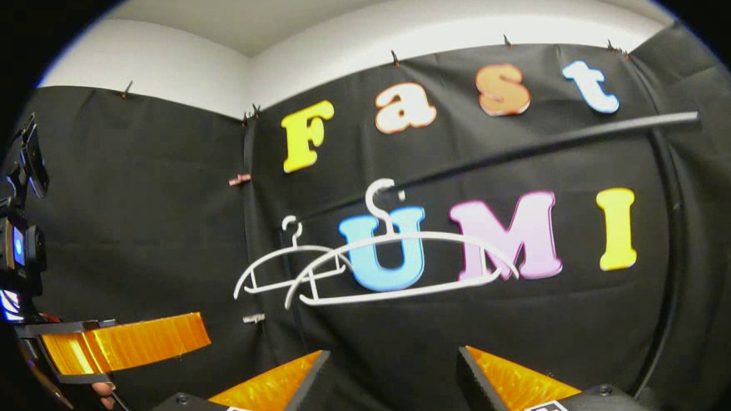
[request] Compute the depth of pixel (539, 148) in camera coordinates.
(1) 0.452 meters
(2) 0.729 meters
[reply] 2
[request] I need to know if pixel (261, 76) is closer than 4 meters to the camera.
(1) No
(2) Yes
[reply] 2
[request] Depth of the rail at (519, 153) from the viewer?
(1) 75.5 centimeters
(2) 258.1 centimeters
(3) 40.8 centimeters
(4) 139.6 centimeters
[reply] 1
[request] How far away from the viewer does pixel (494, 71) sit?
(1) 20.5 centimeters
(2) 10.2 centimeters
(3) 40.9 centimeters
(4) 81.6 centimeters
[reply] 4
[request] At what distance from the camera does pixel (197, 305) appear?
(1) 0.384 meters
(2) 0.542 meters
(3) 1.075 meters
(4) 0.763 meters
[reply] 4
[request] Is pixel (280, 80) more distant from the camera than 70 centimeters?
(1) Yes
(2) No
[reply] 1
